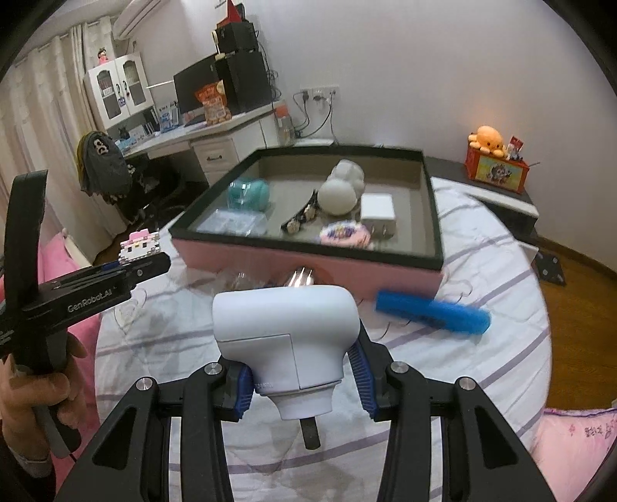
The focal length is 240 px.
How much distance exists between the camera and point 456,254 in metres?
0.219

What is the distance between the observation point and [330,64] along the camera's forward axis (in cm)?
96.8

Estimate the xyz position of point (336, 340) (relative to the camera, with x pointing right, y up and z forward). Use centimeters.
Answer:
(1.2, -2.8, 8.4)

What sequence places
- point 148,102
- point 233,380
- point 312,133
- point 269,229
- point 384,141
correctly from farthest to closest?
point 148,102 > point 312,133 > point 384,141 > point 269,229 > point 233,380

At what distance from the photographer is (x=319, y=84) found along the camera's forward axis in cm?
108.6

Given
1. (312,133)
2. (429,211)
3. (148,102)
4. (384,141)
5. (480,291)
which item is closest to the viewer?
(480,291)

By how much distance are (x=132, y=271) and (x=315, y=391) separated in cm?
15.4

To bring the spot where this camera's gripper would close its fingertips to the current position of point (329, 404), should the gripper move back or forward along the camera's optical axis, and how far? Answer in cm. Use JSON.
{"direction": "back", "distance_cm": 4.1}

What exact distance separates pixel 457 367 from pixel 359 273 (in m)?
0.112

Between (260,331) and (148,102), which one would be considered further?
(148,102)

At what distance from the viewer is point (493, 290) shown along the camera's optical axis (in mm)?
180

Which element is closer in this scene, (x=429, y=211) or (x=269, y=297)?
(x=269, y=297)

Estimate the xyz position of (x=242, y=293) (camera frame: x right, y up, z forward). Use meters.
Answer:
(-0.024, -0.011, 0.088)

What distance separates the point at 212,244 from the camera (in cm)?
22.7

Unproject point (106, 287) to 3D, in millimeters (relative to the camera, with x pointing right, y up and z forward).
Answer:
(-119, -13, 106)

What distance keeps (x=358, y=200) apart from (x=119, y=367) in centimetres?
35.0

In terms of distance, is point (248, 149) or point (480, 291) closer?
point (480, 291)

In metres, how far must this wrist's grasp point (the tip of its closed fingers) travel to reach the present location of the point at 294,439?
0.084

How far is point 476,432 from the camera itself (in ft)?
0.135

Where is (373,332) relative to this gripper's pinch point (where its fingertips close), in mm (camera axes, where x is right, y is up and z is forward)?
(55, -18, 54)

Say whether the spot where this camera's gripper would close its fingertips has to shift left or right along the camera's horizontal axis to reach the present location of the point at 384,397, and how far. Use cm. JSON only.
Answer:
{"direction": "right", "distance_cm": 2.5}

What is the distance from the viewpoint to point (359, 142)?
4.182 ft

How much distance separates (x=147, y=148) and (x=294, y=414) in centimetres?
184.0

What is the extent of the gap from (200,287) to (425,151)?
136.2 centimetres

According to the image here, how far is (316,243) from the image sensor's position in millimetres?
183

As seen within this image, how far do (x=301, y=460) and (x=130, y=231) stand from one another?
2575 mm

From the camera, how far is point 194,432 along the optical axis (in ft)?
0.154
